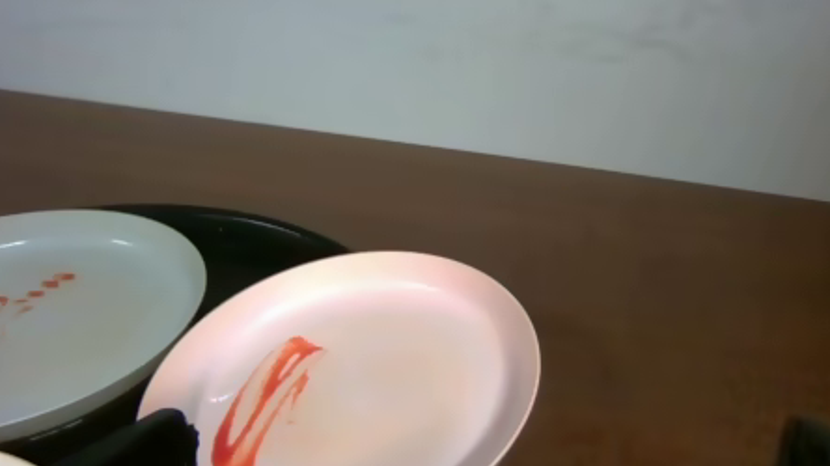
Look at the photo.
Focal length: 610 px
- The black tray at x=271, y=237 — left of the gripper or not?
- yes
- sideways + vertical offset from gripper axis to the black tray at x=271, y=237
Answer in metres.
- left: 0.144 m; down: 0.109 m
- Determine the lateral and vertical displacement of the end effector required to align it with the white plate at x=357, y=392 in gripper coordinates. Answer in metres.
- left: 0.063 m; down: 0.131 m
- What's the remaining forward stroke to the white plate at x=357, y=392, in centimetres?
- approx. 16.6 cm
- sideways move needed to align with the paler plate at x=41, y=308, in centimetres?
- left: 25.3 cm
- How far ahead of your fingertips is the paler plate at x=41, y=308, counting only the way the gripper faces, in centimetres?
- approx. 21.8 cm
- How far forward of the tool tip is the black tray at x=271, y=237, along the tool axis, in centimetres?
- approx. 29.5 cm
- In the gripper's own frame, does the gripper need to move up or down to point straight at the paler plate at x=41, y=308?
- down
